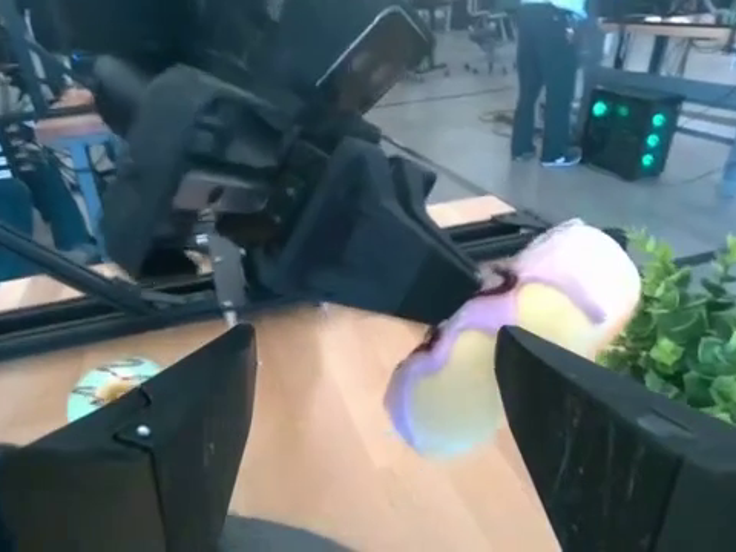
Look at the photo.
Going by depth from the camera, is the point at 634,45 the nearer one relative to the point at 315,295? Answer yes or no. No
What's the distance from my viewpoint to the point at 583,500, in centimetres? 7.7 cm
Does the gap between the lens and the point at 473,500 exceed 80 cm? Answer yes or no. No
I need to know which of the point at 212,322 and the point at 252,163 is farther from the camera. The point at 212,322
